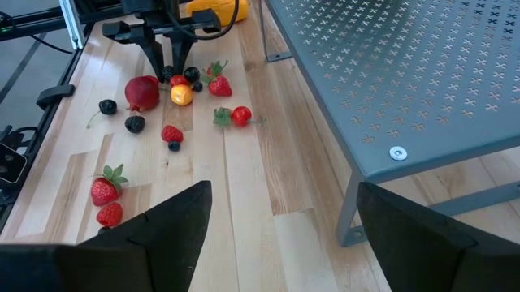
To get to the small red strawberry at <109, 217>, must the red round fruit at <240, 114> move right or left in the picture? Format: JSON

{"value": "left"}

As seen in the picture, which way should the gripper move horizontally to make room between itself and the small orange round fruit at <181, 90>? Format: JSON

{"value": "right"}

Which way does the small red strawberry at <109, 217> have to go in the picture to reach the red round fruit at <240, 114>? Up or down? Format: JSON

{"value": "up"}

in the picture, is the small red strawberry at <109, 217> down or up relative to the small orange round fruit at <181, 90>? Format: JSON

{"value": "down"}

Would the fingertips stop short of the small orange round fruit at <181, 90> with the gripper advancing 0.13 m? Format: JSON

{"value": true}

